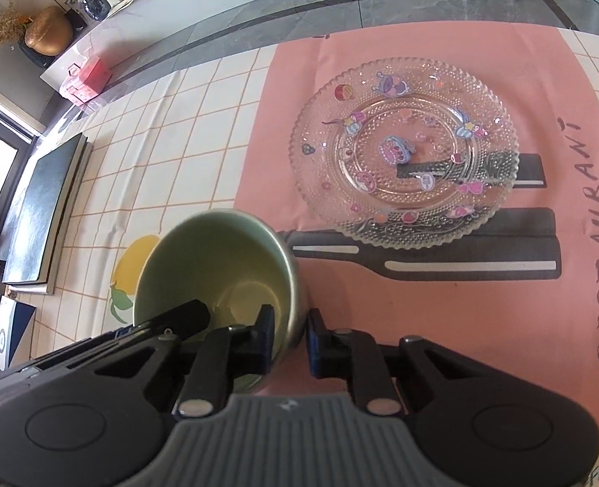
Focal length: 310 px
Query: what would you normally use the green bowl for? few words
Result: Holding food
Query: What distance separates the spot at pixel (517, 58) from the camera? No need to be exact. Spell it out.
Result: seven inches
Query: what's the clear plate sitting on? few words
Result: On the pink mat
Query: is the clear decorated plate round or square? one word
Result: Round
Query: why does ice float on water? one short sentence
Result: Ice is less dense than liquid water.
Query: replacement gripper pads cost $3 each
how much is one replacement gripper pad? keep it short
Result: $3 each
